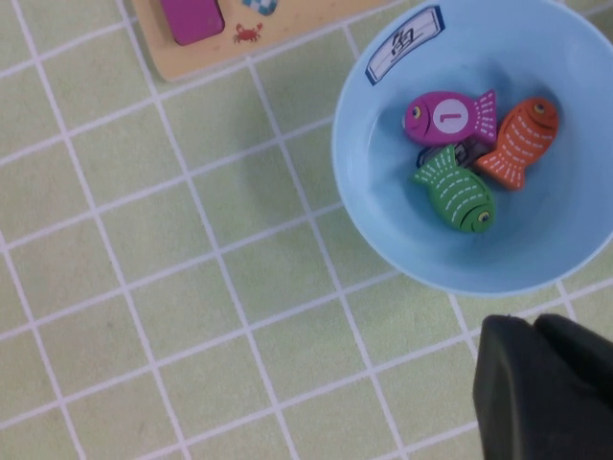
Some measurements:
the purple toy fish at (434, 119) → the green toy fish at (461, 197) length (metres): 0.04
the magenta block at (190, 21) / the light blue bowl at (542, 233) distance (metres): 0.18
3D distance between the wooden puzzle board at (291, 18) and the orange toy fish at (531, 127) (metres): 0.12
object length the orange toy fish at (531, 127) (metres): 0.04
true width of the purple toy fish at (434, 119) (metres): 0.02
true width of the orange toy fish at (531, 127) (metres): 0.02
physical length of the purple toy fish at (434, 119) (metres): 0.04
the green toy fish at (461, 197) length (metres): 0.04
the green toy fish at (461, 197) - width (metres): 0.02
